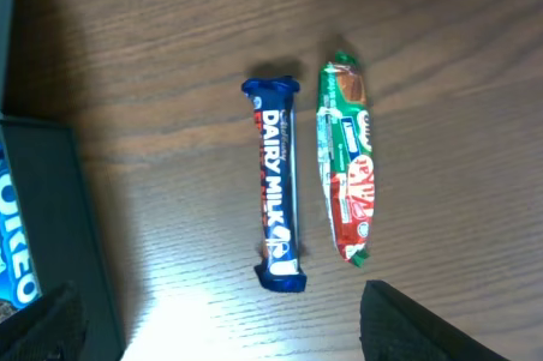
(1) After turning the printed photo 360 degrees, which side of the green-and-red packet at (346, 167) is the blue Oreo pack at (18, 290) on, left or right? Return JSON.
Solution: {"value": "left"}
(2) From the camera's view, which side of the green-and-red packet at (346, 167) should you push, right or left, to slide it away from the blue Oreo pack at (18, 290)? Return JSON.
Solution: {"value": "left"}
